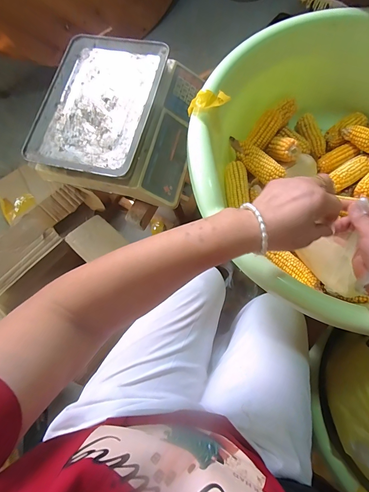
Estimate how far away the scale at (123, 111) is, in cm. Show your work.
Edge pixels: (23, 144), (184, 183)
True size: about 37.1 cm
Apparent size = sqrt((184 - 23)^2 + (183 - 144)^2) = 166 px
Focal length: about 280 px
Depth = focal length * true size / apparent size = 280 * 37.1 / 166 = 62.6 cm
